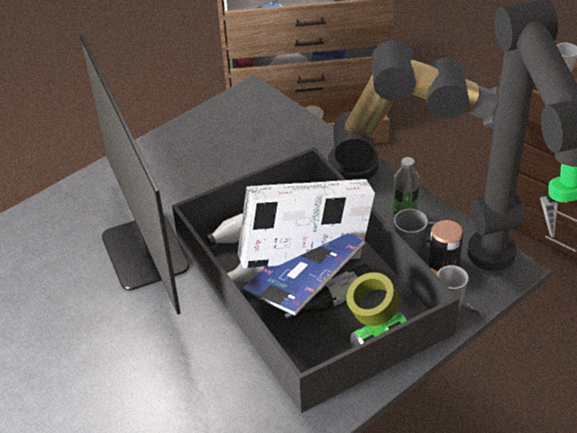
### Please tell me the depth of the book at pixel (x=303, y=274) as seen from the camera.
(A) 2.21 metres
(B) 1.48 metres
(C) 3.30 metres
A

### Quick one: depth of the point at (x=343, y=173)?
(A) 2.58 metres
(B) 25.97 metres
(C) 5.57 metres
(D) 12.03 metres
A

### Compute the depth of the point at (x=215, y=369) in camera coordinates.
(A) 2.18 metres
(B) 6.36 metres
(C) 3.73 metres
A

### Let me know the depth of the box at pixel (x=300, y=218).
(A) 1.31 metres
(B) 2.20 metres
B

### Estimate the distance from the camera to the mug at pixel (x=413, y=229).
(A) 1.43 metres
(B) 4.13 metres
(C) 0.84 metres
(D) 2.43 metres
D

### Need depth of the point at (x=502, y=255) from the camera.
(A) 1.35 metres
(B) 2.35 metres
B

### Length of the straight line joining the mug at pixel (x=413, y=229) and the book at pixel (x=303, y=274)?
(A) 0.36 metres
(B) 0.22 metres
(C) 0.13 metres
A

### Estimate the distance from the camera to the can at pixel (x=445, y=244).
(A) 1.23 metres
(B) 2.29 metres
B

